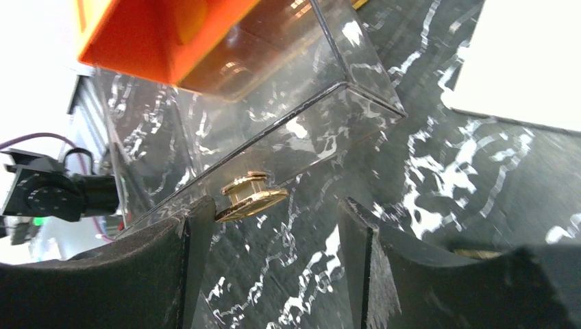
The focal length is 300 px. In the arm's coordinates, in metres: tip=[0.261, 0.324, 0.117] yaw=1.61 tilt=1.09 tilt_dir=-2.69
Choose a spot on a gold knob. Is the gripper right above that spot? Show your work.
Gold knob: at (249, 193)
Where the gripper would land: (275, 202)
Offset right in the picture ≈ -0.006 m
Offset up in the picture ≈ 0.004 m
Picture right, in the arm's axes = (cos(yaw), sin(yaw)) = (cos(1.61), sin(1.61)) = (-0.039, 0.999)
Picture up, in the arm's axes = (-sin(yaw), cos(yaw)) = (-0.999, -0.039)
Move = offset right × picture right + offset up × picture up = -0.006 × (-0.039, 0.999) + 0.004 × (-0.999, -0.039) = (-0.004, -0.006) m
Target = tip + move = (0.261, 0.324) + (-0.004, -0.006) = (0.257, 0.318) m
Length of the move = √((-0.004)² + (-0.006)²) = 0.007 m
Lined up (within 0.02 m)? 0.007 < 0.02, so yes
